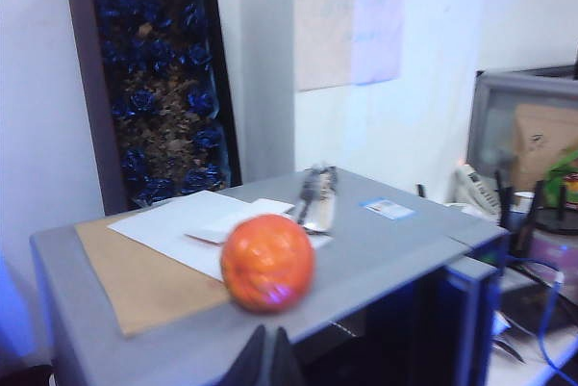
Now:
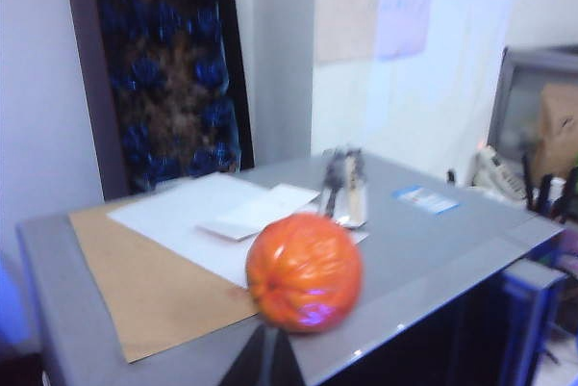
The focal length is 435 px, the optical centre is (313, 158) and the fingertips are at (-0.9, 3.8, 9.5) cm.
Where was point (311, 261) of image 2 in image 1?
[269, 250]
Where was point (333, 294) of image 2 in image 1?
[288, 277]
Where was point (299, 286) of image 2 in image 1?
[260, 271]
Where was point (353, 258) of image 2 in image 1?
[306, 249]
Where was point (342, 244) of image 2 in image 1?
[296, 237]
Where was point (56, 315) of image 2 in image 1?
[66, 304]
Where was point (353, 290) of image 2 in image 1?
[305, 274]
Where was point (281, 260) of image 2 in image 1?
[245, 250]
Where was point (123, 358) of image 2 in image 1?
[121, 333]
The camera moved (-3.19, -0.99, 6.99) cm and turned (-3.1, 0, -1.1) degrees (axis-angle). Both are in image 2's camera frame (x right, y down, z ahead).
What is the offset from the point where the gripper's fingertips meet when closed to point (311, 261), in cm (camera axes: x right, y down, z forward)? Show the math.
Same point in image 1: (269, 250)
Lens distortion: small
Without the rotation = (269, 250) rotated by (3.1, 0, 1.1) degrees = (268, 225)
Parallax in x = 268 − 311 = -43 px
Pixels from centre = 268 − 313 = -45 px
Depth = (focal length × move right − pixels from centre × move ahead) ÷ parallax = (435 × (-3.19) − (-45) × 6.99) ÷ (-43) = (-1387.65 − (-314.55)) ÷ (-43) = -1073.1 ÷ (-43) = 25.0 cm
Right of the camera = (x − centre x) × depth ÷ focal length = (311 − 313) × 25.0 ÷ 435 = -0.1 cm
Down from the camera = (y − centre y) × depth ÷ focal length = (261 − 158) × 25.0 ÷ 435 = 5.9 cm
From the fingertips = (right, down, depth) − fingertips = (-0.1, 5.9, 25.0) − (-0.9, 3.8, 9.5) = (0.8, 2.1, 15.5) cm
Between the fingers? no
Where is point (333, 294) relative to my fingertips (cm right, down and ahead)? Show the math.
Same point in image 1: (288, 277)
Lens distortion: small
Without the rotation = (288, 277) rotated by (3.1, 0, 1.1) degrees = (286, 252)
Parallax in x = 286 − 333 = -47 px
Pixels from centre = 286 − 313 = -27 px
Depth = (focal length × move right − pixels from centre × move ahead) ÷ parallax = (435 × (-3.19) − (-27) × 6.99) ÷ (-47) = (-1387.65 − (-188.73)) ÷ (-47) = -1198.92 ÷ (-47) = 25.5 cm
Right of the camera = (x − centre x) × depth ÷ focal length = (333 − 313) × 25.5 ÷ 435 = 1.2 cm
Down from the camera = (y − centre y) × depth ÷ focal length = (294 − 158) × 25.5 ÷ 435 = 8.0 cm
From the fingertips = (right, down, depth) − fingertips = (1.2, 8.0, 25.5) − (-0.9, 3.8, 9.5) = (2.1, 4.2, 16.0) cm
Between the fingers? no
